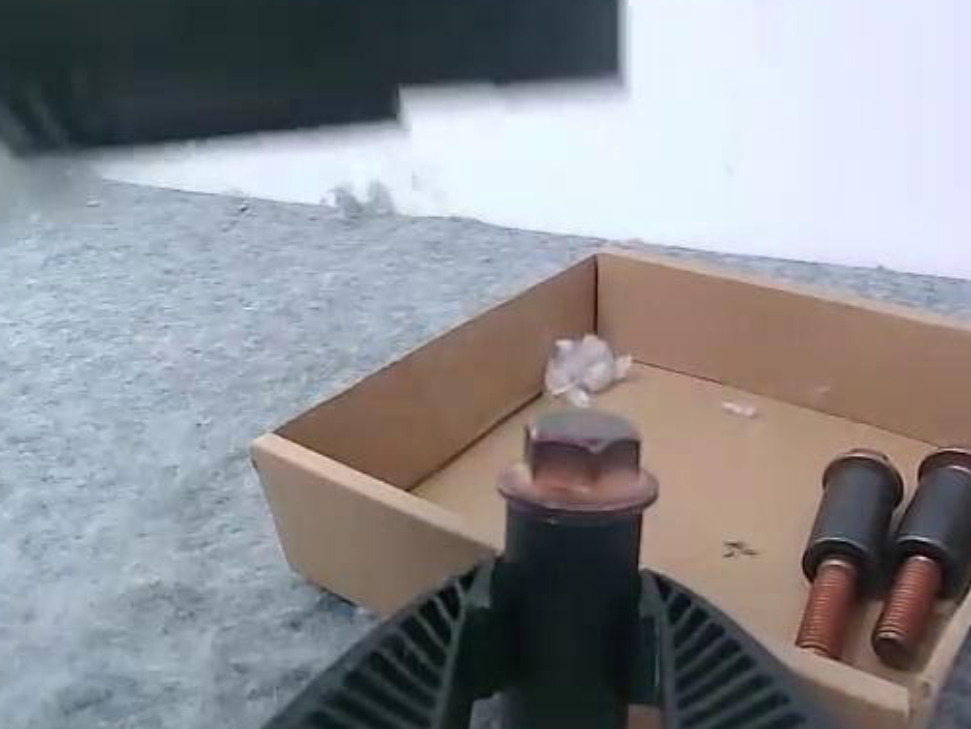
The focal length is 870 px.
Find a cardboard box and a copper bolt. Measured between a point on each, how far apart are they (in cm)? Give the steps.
Cardboard box: pixel (385, 499), depth ~ 18.9 cm
Copper bolt: pixel (900, 629), depth ~ 19.4 cm
Offset across the image ~ 11.6 cm
Depth offset = 19.4 - 18.9 = 0.5 cm
Distance = sqrt(offset across the image**2 + depth offset**2) = sqrt(11.6**2 + 0.5**2) = 11.6 cm
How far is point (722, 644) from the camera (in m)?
0.105
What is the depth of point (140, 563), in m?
0.249
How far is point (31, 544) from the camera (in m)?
0.258
